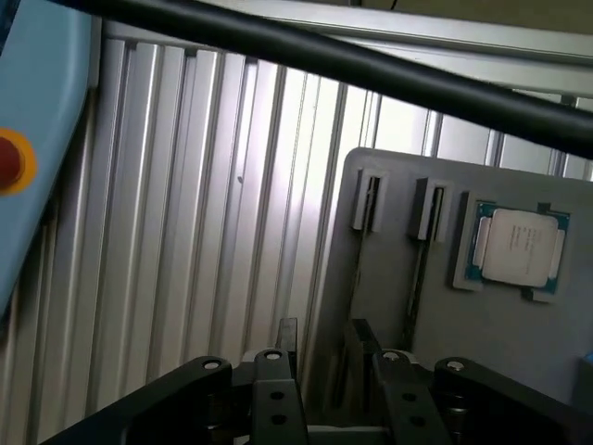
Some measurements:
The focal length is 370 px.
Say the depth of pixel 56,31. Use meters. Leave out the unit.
0.200
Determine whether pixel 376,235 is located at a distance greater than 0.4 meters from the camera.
No.
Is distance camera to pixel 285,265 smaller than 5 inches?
No.
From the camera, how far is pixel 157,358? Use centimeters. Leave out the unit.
24.7
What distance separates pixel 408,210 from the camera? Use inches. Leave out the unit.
8.8
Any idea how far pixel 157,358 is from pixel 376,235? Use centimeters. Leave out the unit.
16.8
